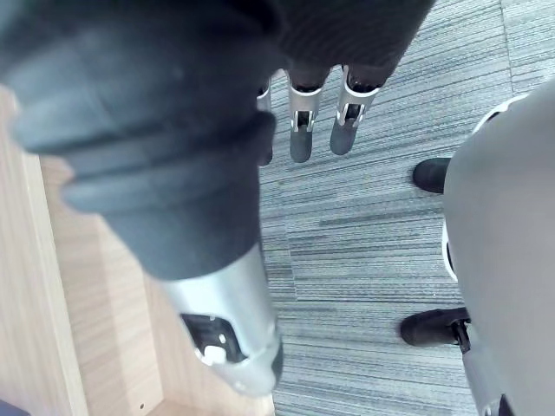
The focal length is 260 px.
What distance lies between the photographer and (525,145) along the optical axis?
149mm

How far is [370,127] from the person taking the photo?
0.556m

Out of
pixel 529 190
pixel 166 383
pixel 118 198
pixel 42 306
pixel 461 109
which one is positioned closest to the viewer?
pixel 118 198

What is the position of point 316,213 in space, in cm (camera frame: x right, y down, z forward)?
(11.0, -1.0, 62.7)

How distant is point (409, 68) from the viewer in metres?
0.516

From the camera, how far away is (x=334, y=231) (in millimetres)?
614

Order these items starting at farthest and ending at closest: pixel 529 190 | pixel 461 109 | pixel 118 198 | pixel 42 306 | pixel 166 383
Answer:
1. pixel 166 383
2. pixel 461 109
3. pixel 42 306
4. pixel 529 190
5. pixel 118 198

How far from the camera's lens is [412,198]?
53.8 cm

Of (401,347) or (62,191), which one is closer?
(62,191)

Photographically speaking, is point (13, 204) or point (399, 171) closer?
point (13, 204)

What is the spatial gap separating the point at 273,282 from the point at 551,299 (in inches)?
23.27

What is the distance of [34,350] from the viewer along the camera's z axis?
13.31 inches

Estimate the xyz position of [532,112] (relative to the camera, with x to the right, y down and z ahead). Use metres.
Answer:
(0.155, -0.063, 0.152)

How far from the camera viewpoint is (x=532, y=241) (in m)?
0.143

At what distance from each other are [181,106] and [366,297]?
64.0 centimetres

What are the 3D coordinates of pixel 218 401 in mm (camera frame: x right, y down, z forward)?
(-141, 496, 706)

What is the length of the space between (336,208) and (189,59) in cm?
59.3

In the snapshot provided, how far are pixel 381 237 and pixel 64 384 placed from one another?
22.84 inches

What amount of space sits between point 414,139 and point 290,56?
1.827 feet

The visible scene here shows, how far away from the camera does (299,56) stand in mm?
63

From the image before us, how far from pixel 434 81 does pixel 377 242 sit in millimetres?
333

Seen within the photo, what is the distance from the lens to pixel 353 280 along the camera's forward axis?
1.992 feet

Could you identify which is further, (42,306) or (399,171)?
(399,171)
